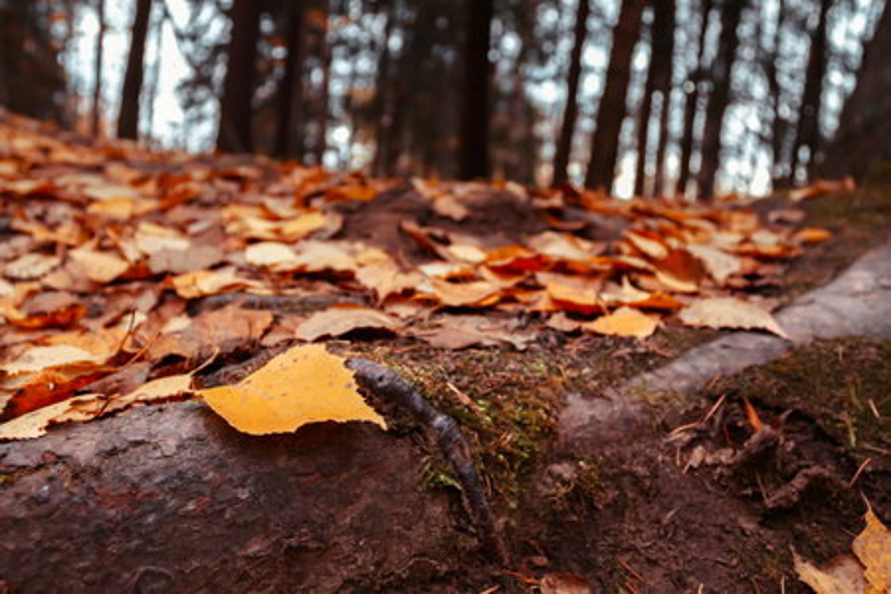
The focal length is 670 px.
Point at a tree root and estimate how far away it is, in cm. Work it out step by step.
Pixel: (444, 440)
Edge pixels: (355, 357), (507, 561)
Size in the image = √((507 − 355)² + (561 − 357)²) = 254 px
Actual size ≈ 9.2 cm
Distance from the camera = focal length × actual size / size in the image = 670 × 9.2 / 254 = 24.3 cm
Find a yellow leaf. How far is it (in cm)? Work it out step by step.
Pixel: (292, 395)
Edge pixels: (208, 402), (355, 389)
Size in the image = √((355 − 208)² + (402 − 389)²) = 148 px
Actual size ≈ 4.8 cm
Distance from the camera = focal length × actual size / size in the image = 670 × 4.8 / 148 = 21.7 cm
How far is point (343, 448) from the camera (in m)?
0.231
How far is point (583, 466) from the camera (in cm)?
26.6
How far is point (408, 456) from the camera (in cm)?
23.9
